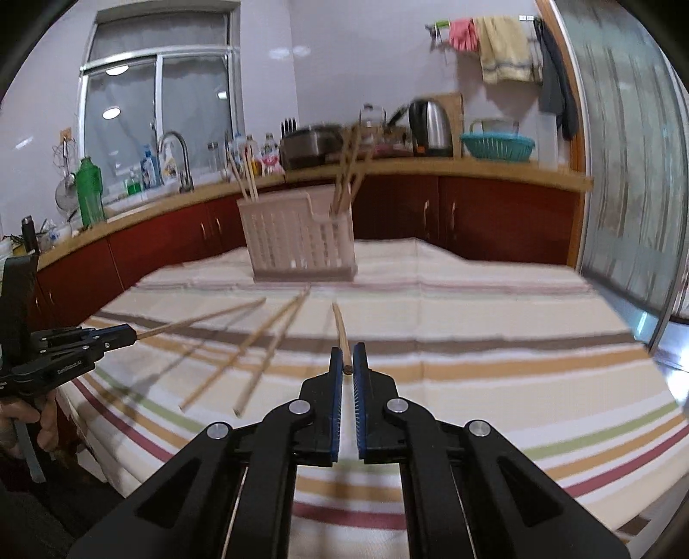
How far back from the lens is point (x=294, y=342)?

approximately 287 millimetres

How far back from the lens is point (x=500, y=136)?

approximately 647 millimetres

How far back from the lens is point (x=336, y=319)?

approximately 320 millimetres

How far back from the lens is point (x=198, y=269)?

approximately 566 millimetres

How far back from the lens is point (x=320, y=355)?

approximately 263 millimetres

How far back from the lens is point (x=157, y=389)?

approximately 219 millimetres

